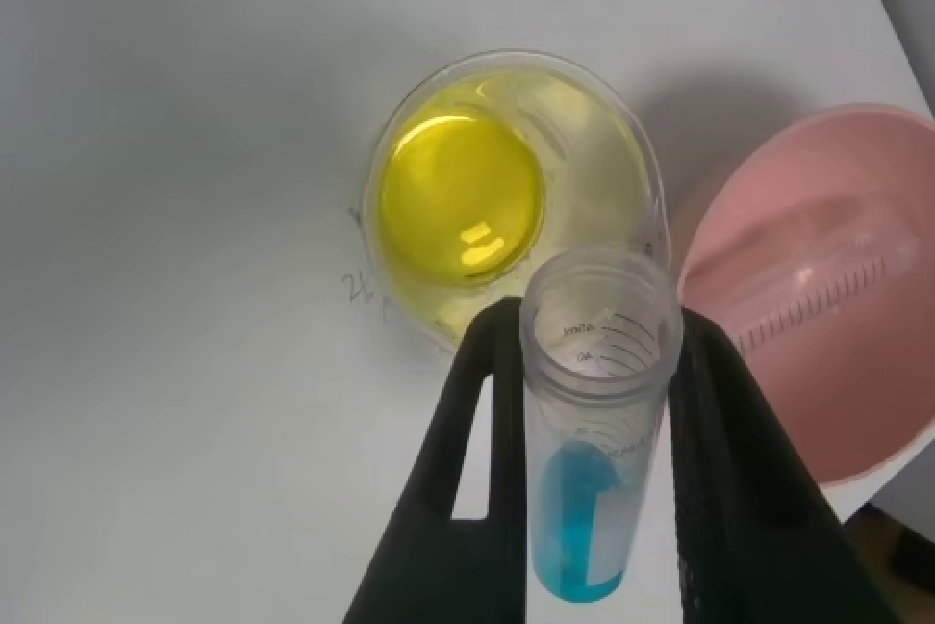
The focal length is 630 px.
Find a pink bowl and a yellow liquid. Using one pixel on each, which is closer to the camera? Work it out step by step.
Pink bowl: pixel (860, 374), depth ≈ 29.2 cm
Yellow liquid: pixel (462, 174), depth ≈ 25.0 cm
Depths: 25.0 < 29.2
Closer to the camera: yellow liquid
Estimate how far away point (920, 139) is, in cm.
23.2
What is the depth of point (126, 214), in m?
0.225
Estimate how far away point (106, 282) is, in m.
0.229
